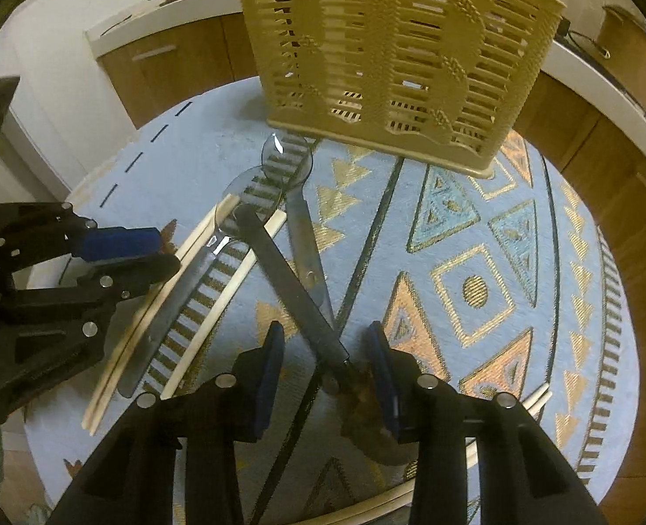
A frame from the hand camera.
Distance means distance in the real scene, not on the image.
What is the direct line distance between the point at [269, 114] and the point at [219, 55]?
0.308m

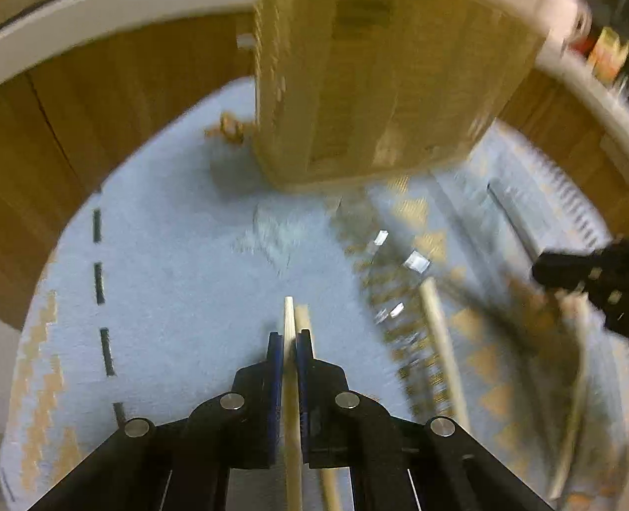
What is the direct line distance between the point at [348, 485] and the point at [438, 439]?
0.087m

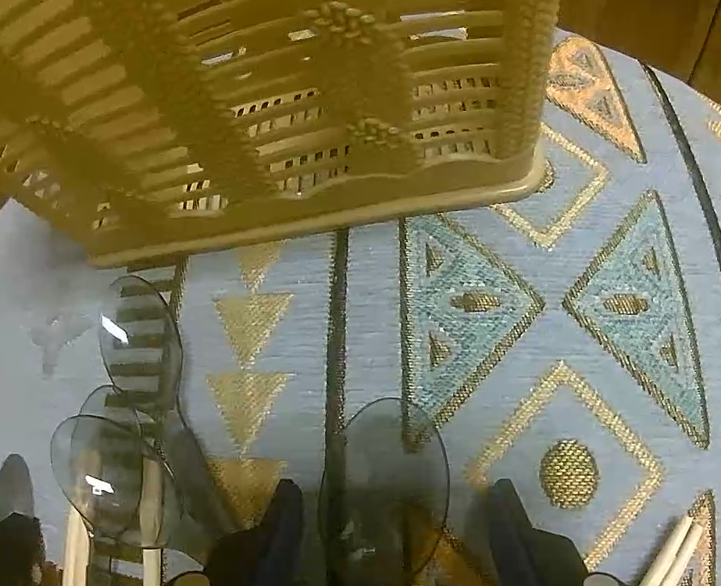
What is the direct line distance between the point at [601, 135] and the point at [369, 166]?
0.091m

